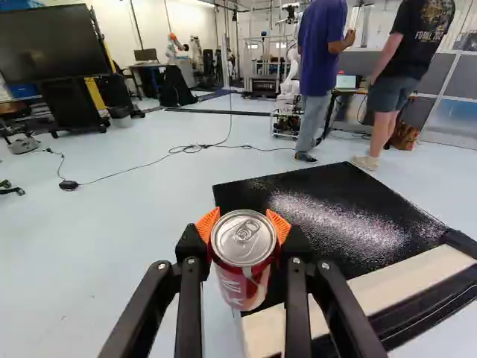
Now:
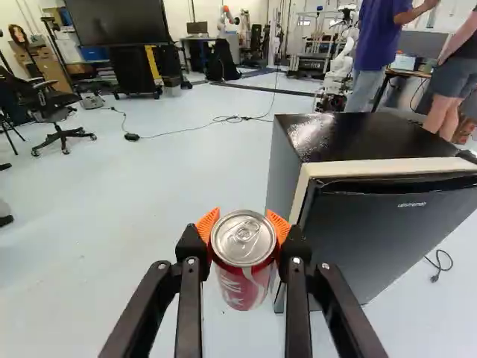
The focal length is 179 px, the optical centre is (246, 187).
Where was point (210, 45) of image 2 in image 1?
[161, 71]
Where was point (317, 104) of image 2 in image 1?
[274, 125]
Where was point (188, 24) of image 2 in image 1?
[135, 51]
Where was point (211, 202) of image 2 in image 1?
hidden
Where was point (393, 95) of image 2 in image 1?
[341, 110]
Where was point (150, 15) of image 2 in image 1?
[85, 47]
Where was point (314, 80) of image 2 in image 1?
[268, 100]
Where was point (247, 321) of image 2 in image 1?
out of view
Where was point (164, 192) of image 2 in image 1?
[107, 257]
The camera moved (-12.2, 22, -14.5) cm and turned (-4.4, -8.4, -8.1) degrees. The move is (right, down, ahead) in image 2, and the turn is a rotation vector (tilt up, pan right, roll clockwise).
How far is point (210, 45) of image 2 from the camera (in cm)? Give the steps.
Match in image 1: (161, 71)
Lens distortion: small
With the camera's turn undone = (161, 71) rotated by (4.4, 8.4, 8.1) degrees = (205, 48)
Parallax in x = 205 − 210 = -5 px, too small to triangulate
Depth by eye ≈ 575.2 cm
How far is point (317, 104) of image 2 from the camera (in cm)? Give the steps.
Match in image 1: (274, 125)
Lens distortion: small
With the camera's turn undone = (274, 125) rotated by (4.4, 8.4, 8.1) degrees = (313, 113)
Parallax in y = 113 − 104 = 9 px, too small to triangulate
Depth by eye ≈ 303.3 cm
